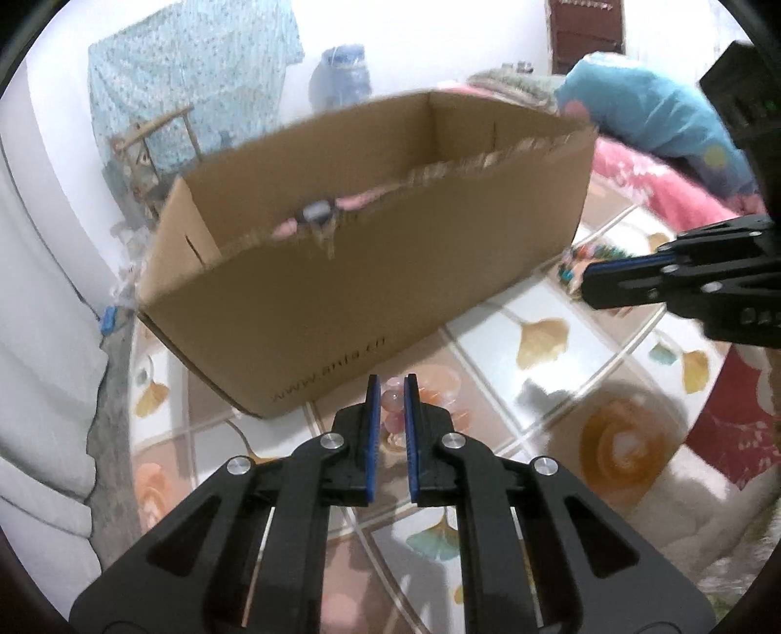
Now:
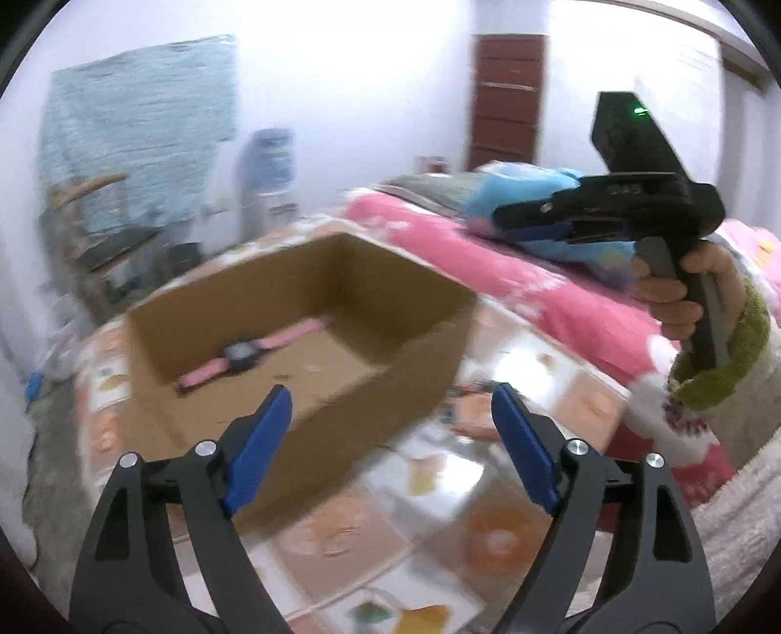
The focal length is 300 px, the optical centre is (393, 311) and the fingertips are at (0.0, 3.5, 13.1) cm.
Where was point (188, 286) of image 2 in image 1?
[250, 145]
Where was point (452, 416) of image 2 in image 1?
[571, 278]
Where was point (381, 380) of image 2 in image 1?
[487, 181]
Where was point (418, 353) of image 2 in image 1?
[529, 159]
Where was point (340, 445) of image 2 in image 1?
[435, 286]
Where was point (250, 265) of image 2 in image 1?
[326, 118]
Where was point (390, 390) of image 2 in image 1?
[498, 206]
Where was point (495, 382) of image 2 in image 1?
[613, 249]
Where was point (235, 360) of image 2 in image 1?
[311, 219]
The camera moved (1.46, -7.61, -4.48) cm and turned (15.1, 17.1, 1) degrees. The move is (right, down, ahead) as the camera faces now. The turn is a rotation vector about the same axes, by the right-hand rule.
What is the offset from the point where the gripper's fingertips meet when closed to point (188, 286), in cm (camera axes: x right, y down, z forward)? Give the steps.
Same point in image 1: (250, 145)
Lens distortion: too large to triangulate
Depth ≈ 26.9 cm
Right of the camera ≈ -22.1 cm
Down from the camera ≈ -2.8 cm
From the fingertips = (right, down, depth) − fingertips = (-22.1, -2.8, 26.9) − (0.0, 3.5, 13.1) = (-22.1, -6.3, 13.8) cm
If I closed now, would that point be between the fingertips? no
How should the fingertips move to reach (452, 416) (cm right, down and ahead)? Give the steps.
Same point in image 1: (571, 278)
Lens distortion: too large to triangulate
Depth ≈ 29.2 cm
Right of the camera ≈ 6.1 cm
Down from the camera ≈ 10.8 cm
From the fingertips = (right, down, depth) − fingertips = (6.1, 10.8, 29.2) − (0.0, 3.5, 13.1) = (6.1, 7.3, 16.1) cm
If I closed now, would that point be between the fingertips? no
